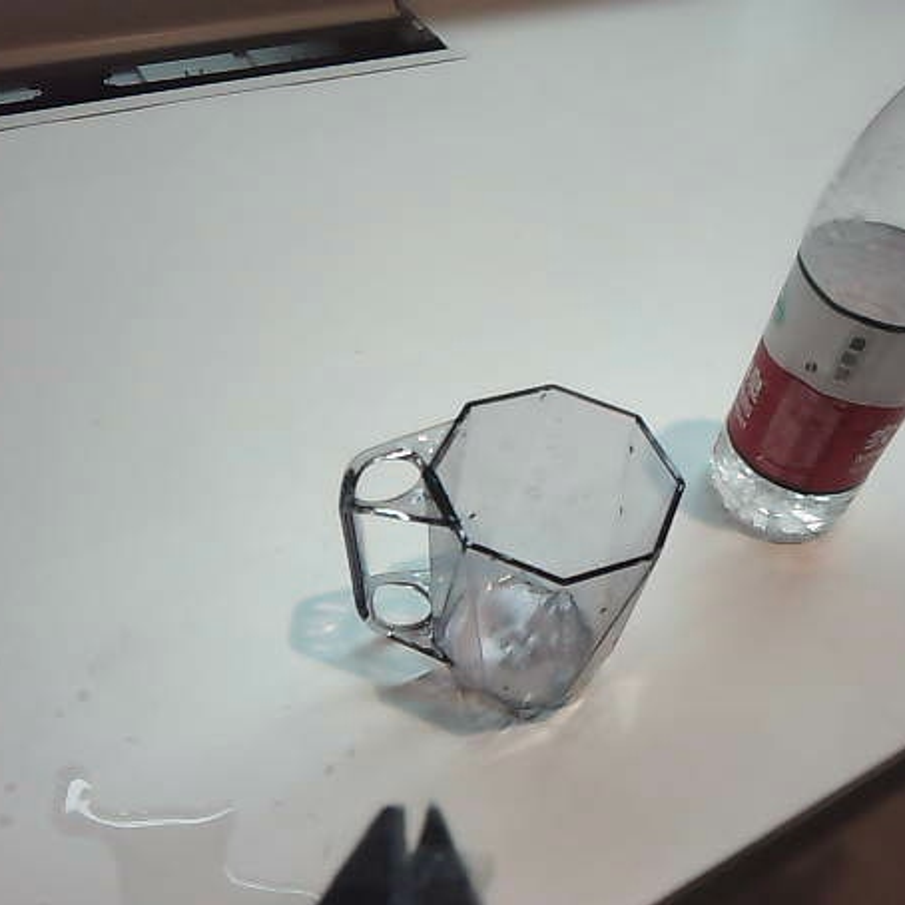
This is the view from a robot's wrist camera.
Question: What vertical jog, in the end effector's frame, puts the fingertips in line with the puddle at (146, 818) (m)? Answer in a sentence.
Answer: The up/down offset of the puddle at (146, 818) from the tool axis, in the tool frame, is 0.168 m down.

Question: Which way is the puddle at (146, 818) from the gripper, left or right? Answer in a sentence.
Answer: The puddle at (146, 818) lies to the gripper's left.

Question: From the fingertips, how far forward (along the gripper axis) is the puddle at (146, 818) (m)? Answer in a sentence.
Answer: The puddle at (146, 818) lies ahead of the gripper tips, along the gripper axis, by 0.146 m.

